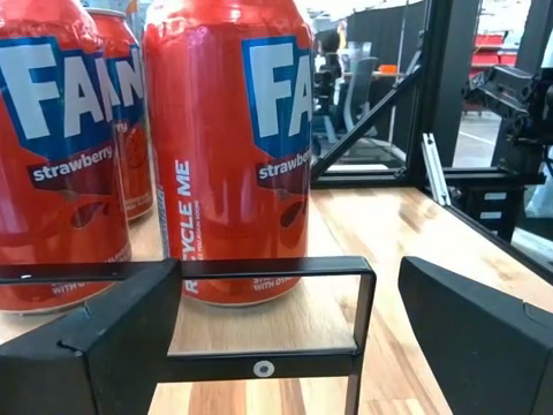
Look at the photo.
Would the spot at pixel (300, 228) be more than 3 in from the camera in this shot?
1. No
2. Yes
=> 2
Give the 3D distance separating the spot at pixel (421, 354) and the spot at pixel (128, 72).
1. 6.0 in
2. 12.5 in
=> 2
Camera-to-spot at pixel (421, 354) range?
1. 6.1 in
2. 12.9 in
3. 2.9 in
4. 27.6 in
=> 2
